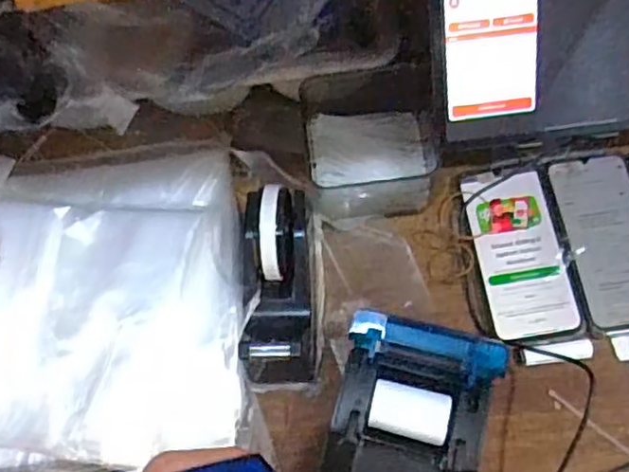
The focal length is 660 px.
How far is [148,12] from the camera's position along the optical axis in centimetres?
57.4

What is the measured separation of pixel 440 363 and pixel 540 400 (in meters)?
0.14

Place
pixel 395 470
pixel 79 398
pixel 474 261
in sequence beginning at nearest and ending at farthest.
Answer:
1. pixel 395 470
2. pixel 79 398
3. pixel 474 261

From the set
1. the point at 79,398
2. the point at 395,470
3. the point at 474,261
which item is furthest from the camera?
the point at 474,261

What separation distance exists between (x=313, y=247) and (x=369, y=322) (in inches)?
5.82

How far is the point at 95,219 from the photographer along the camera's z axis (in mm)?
606

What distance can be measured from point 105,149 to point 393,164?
0.30 meters

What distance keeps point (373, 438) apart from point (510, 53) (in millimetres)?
329

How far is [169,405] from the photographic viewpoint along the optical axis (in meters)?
0.54

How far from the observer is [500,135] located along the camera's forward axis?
0.60 meters

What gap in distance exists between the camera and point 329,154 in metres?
0.64

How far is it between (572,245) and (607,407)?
0.461ft

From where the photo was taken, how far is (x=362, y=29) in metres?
0.62

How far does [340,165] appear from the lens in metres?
0.63

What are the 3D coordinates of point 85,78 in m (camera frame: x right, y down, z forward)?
(-0.192, -0.133, 0.561)

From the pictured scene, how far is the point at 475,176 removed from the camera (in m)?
0.62

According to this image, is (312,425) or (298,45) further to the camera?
(298,45)

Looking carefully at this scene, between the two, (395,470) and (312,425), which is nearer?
(395,470)

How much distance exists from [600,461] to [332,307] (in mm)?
250

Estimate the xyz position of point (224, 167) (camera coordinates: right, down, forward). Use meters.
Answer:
(-0.087, -0.066, 0.642)

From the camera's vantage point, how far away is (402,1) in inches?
24.56

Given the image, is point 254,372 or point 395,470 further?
point 254,372

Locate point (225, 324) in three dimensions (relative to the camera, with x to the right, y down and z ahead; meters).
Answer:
(-0.075, 0.075, 0.559)
